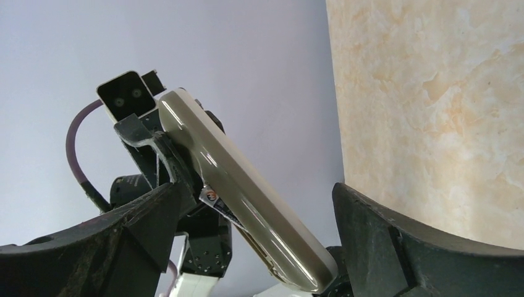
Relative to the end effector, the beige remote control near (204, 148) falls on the left.
